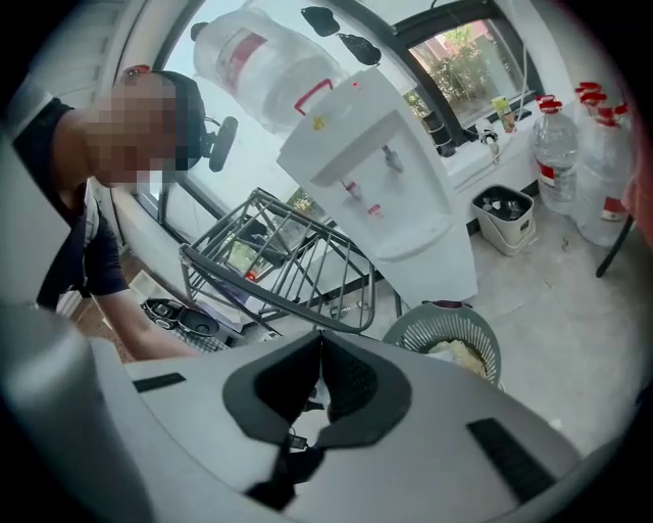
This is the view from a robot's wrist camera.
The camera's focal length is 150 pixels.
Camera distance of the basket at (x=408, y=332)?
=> 452 mm
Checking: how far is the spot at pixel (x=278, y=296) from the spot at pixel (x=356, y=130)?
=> 457 mm
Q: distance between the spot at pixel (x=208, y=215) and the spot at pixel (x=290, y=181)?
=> 911 mm
